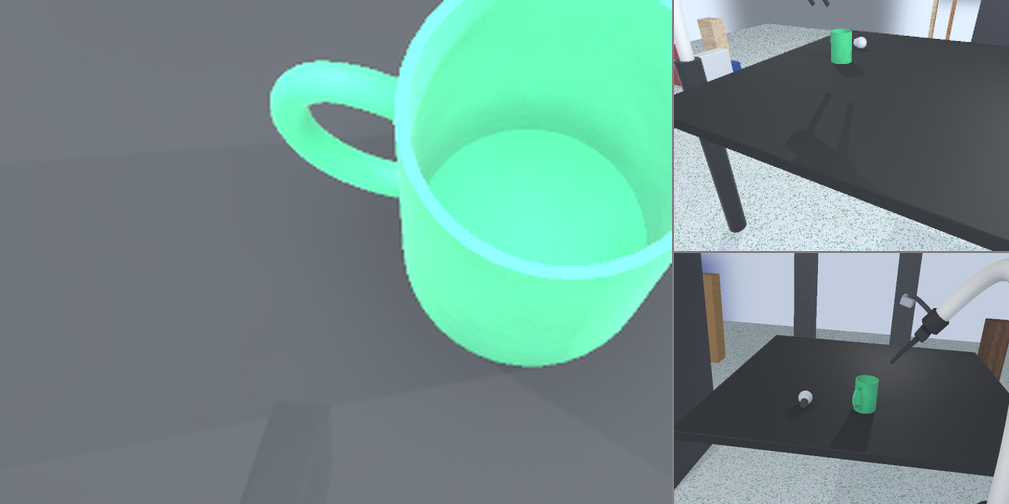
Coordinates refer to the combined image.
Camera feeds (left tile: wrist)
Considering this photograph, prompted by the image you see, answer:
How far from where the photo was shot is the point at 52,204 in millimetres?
398

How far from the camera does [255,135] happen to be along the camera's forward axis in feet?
1.312

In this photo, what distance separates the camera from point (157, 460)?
37.5 centimetres

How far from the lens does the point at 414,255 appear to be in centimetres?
33.6

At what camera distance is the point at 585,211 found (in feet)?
1.252

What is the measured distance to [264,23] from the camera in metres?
0.409
